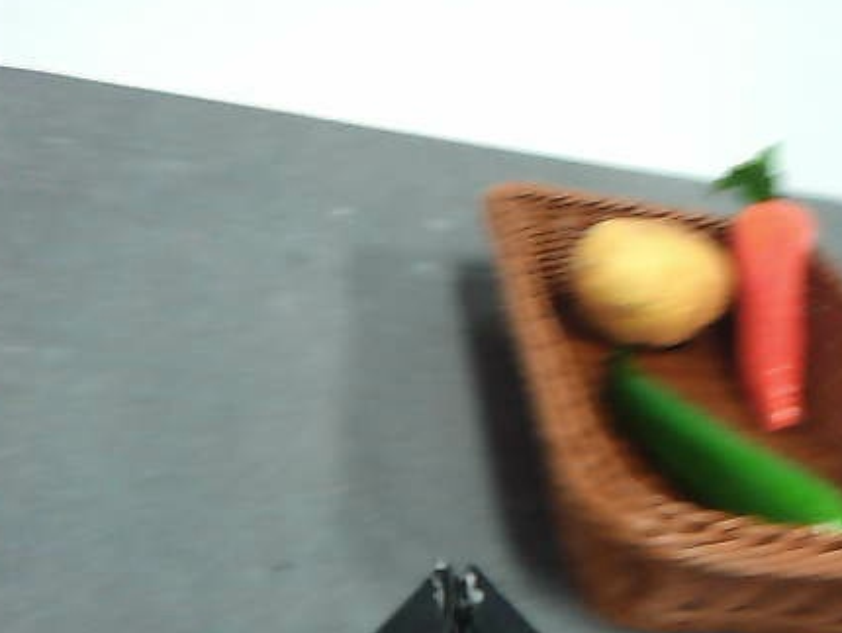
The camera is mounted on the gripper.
- If a hand at the photo's centre reaches for the potato, does it go right or left?
= right
- If a spotlight crossed the photo starting at the left edge, would it light the potato before or after lighting the centre?
= after
